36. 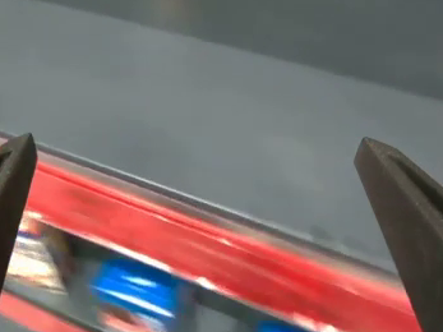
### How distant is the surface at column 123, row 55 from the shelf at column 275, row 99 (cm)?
approximately 12.6 cm

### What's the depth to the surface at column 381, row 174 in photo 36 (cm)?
approximately 11.7 cm

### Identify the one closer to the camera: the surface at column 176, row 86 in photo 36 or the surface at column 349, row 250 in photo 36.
the surface at column 349, row 250 in photo 36

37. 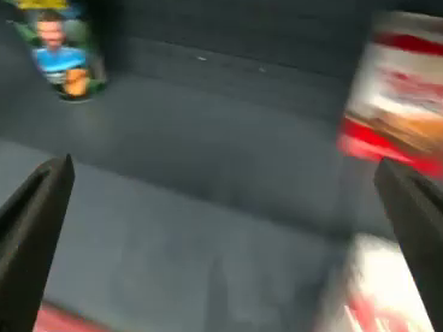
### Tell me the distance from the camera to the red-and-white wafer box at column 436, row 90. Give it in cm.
approximately 36.3 cm

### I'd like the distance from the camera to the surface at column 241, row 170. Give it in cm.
approximately 42.2 cm

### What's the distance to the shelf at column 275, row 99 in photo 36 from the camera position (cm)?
approximately 32.5 cm

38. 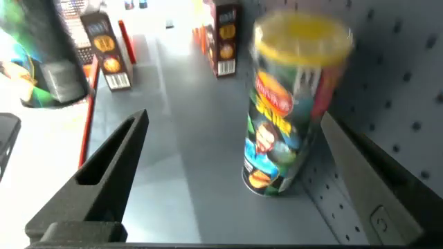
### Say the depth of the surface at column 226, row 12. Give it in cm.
approximately 38.5 cm

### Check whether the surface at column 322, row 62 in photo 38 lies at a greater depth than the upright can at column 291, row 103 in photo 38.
nope

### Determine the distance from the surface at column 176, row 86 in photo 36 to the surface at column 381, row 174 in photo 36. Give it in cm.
approximately 22.5 cm

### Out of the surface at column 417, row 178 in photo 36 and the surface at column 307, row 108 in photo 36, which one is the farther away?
the surface at column 307, row 108 in photo 36

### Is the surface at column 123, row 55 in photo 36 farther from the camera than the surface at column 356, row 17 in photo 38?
yep

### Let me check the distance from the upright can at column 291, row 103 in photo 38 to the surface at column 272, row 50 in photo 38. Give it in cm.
approximately 4.7 cm

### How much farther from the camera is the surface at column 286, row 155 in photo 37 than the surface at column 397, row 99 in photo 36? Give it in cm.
9.4 cm

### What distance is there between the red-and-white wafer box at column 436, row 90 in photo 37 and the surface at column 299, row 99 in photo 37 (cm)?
approximately 14.2 cm

